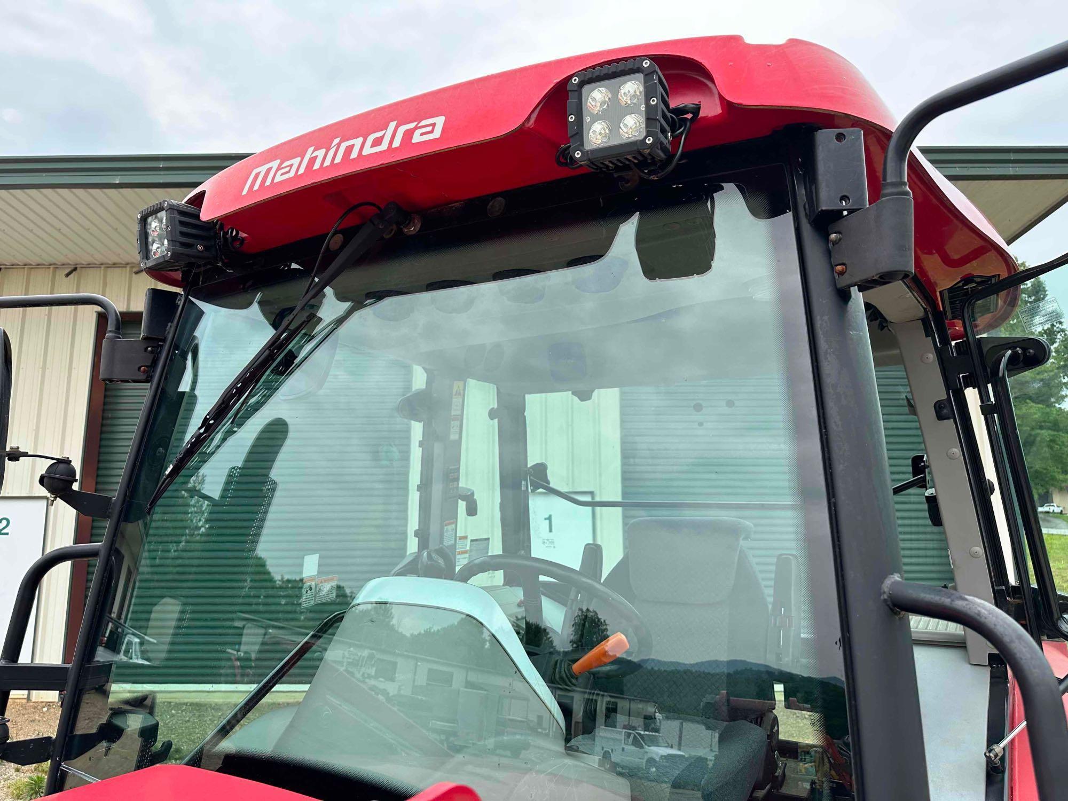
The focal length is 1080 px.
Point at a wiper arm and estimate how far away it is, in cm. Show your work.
Location: (281, 339)
Endpoints: (148, 506), (394, 203)
Apparent span = √((394 - 148)² + (506 - 203)²) = 390 px
Physical span ≈ 51.1 cm
Distance from the camera = focal length · physical span / apparent span = 1080 · 51.1 / 390 = 141.5 cm
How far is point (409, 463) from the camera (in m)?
1.380
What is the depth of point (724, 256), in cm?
120.7
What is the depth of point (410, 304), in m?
1.356
